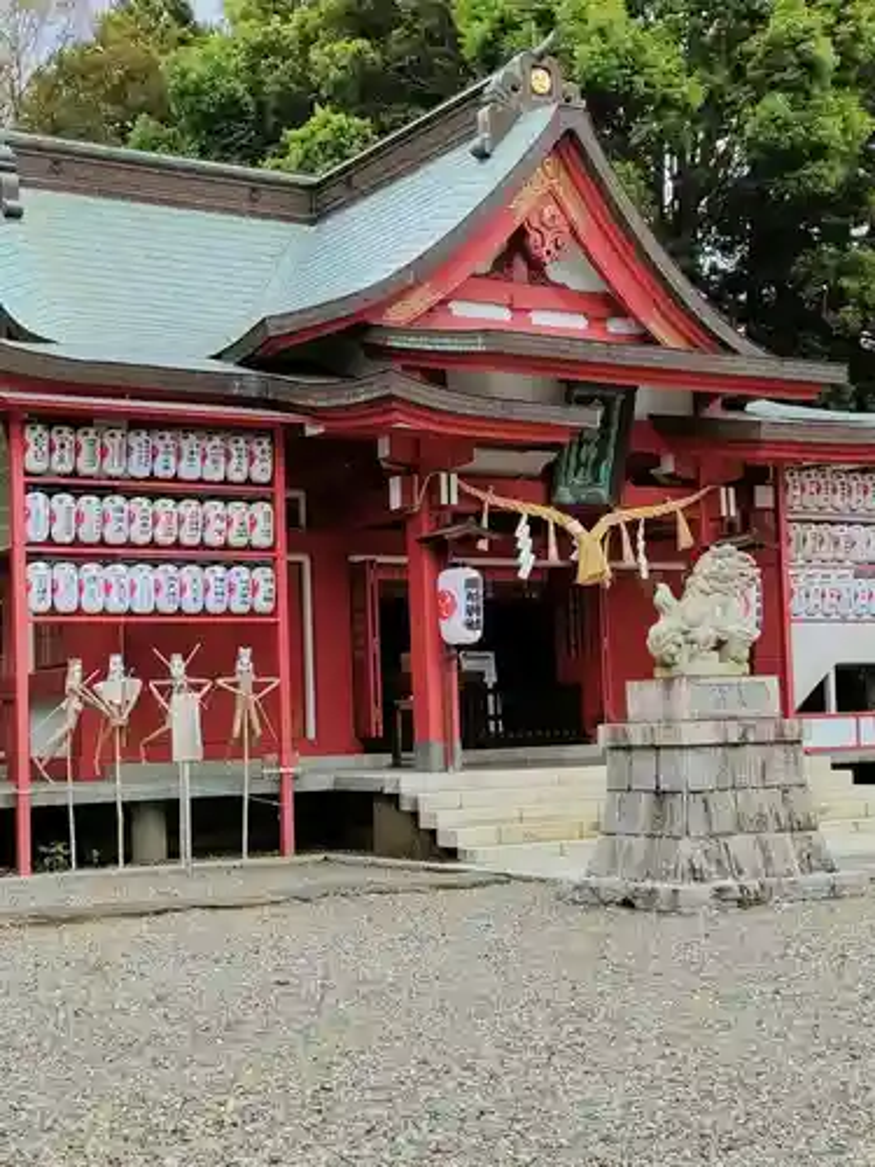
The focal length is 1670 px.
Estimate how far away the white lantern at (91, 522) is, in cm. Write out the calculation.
Opposite edges: (89, 495), (89, 544)
Physical span ≈ 38.8 cm
Span in pixels = 544 − 495 = 49 px
Distance = focal length × physical span / span in pixels = 1670 × 38.8 / 49 = 1322.4 cm
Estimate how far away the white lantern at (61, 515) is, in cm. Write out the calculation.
Opposite edges: (63, 492), (63, 544)
Physical span ≈ 40.4 cm
Span in pixels = 544 − 492 = 52 px
Distance = focal length × physical span / span in pixels = 1670 × 40.4 / 52 = 1297.5 cm
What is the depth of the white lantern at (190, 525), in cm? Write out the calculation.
Opposite edges: (191, 499), (190, 546)
Physical span ≈ 38.3 cm
Span in pixels = √((191 − 190)² + (546 − 499)²) = 47 px
Distance = focal length × physical span / span in pixels = 1670 × 38.3 / 47 = 1360.9 cm
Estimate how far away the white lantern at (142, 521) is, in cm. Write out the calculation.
Opposite edges: (140, 496), (140, 546)
Physical span ≈ 39.2 cm
Span in pixels = 546 − 496 = 50 px
Distance = focal length × physical span / span in pixels = 1670 × 39.2 / 50 = 1309.3 cm
